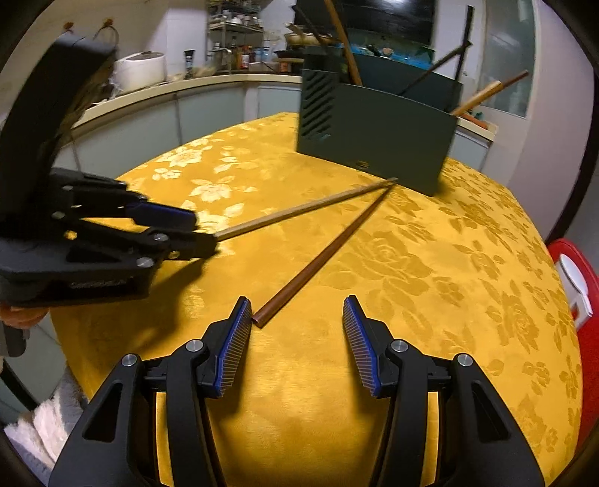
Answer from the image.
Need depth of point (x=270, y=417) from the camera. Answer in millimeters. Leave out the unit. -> 86
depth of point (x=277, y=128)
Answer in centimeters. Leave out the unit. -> 42
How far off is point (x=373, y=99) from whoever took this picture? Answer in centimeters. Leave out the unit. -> 23
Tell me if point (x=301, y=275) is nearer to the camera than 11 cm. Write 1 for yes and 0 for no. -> 0
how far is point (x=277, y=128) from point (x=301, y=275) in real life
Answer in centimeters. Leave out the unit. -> 38
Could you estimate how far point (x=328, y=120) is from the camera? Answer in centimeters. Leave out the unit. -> 27
